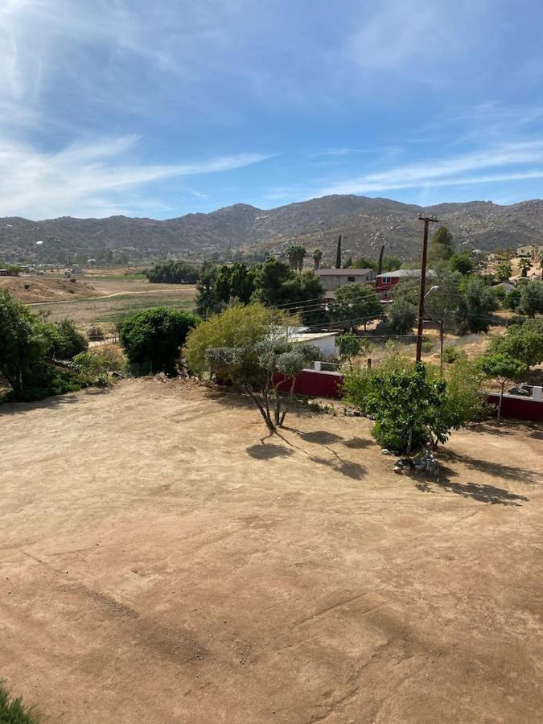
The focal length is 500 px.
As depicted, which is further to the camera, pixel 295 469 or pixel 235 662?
pixel 295 469

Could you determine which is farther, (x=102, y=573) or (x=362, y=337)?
(x=362, y=337)

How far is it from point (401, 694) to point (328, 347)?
1105 inches

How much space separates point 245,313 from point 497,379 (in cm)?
1156

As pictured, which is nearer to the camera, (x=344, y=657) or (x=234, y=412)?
(x=344, y=657)

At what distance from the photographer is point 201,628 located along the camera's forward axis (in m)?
7.07

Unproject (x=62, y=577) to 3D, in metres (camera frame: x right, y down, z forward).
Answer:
(-3.59, 3.70, 8.51)

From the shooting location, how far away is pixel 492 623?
721 centimetres

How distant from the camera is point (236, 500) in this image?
12281mm

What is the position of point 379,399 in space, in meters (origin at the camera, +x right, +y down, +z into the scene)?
(3.51, 1.22, 16.14)

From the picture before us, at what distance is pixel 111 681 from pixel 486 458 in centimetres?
1358

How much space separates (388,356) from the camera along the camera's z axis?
1983cm

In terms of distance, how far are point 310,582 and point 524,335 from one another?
23.1m

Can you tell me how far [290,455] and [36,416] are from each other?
38.4 feet

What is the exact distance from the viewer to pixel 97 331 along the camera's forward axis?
5256 centimetres

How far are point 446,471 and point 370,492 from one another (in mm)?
3423

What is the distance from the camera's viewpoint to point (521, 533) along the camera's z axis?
1017 cm

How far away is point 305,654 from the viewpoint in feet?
21.5

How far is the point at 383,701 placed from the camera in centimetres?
583

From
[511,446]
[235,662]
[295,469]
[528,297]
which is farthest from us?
[528,297]

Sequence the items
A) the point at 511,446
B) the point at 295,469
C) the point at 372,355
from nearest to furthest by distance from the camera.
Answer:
the point at 295,469 < the point at 511,446 < the point at 372,355

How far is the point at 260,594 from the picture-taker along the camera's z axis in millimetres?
7871

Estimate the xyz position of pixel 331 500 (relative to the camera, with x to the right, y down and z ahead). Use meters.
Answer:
(1.48, 3.44, 12.30)
